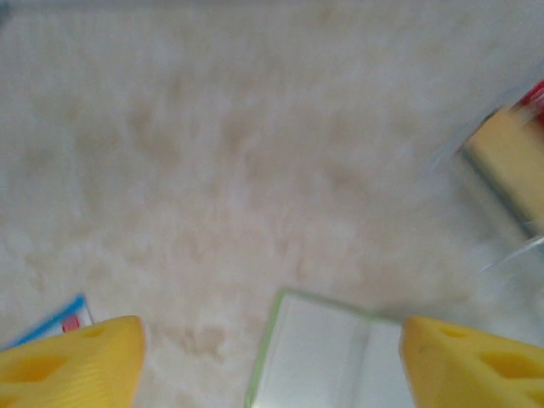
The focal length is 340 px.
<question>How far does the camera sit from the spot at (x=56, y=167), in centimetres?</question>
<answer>From the viewpoint of this photo, the spot at (x=56, y=167) is 41.4 cm away.</answer>
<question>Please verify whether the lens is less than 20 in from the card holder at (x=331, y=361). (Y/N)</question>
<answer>Y</answer>
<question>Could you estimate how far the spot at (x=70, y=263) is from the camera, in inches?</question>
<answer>The spot at (x=70, y=263) sits 14.1 in from the camera.</answer>
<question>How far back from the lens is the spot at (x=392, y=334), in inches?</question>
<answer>From the viewpoint of this photo, the spot at (x=392, y=334) is 10.5 in away.</answer>
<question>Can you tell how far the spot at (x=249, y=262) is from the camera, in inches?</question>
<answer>The depth of the spot at (x=249, y=262) is 12.4 in.</answer>
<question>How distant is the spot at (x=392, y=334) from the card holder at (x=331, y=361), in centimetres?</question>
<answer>The distance of the card holder at (x=331, y=361) from the spot at (x=392, y=334) is about 5.3 cm.</answer>
